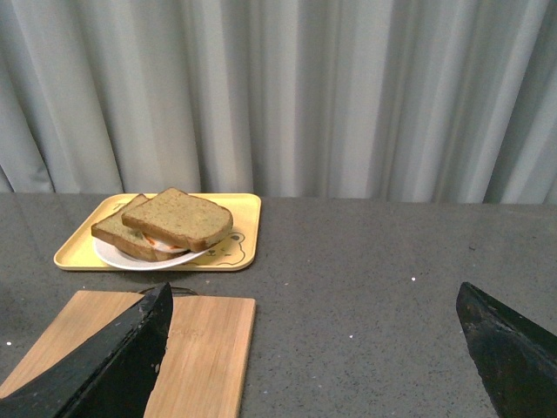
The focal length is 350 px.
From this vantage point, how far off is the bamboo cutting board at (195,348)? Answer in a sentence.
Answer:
Seen from the camera, the bamboo cutting board at (195,348) lies at a depth of 14.9 inches.
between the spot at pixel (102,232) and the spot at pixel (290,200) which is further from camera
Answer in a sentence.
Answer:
From the camera's viewpoint, the farther of the spot at pixel (102,232) and the spot at pixel (290,200) is the spot at pixel (290,200).
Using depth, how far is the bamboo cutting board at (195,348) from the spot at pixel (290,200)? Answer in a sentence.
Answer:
In the real scene, the bamboo cutting board at (195,348) and the spot at pixel (290,200) are separated by 15.9 inches, point to point.
